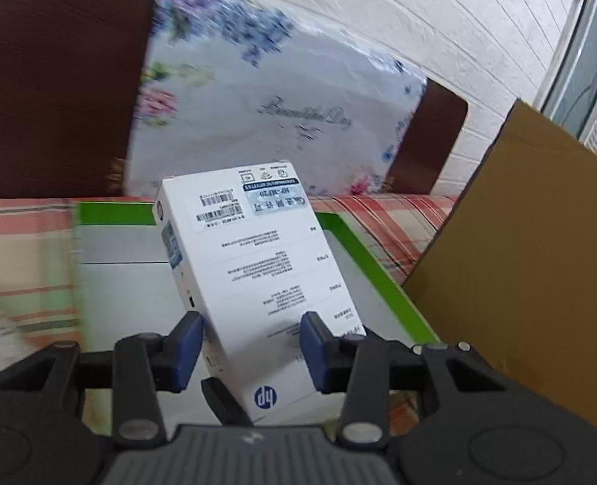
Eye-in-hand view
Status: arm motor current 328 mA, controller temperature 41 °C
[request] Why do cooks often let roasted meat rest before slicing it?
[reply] Resting helps the meat hold on to more of its juices when it is cut.
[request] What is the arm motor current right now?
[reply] The arm motor current is 328 mA.
[request] how far is the cardboard sheet at (539, 260) from the brown chair at (56, 82) in real life
In centimetres, please.
[reply] 45.8 centimeters.
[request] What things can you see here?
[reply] HP box, gripper, green-rimmed tray, plaid cloth, cardboard, floral sheet, brick wall
[request] Determine the distance from pixel (520, 332) to the plaid cloth at (21, 230). In centimetres, please.
[reply] 46.3 centimeters.
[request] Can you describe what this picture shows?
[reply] A black gripper with blue fingertips is at a white HP box above a green-rimmed white tray, with plaid cloth, brown cardboard and a white brick wall around it.
[request] how far away is the cardboard sheet at (539, 260) from the camera in this shot
In centimetres, please.
[reply] 26.3 centimeters.
[request] Could you estimate how far pixel (476, 391) is from the camera? In centimetres, please.
[reply] 8.1 centimeters.
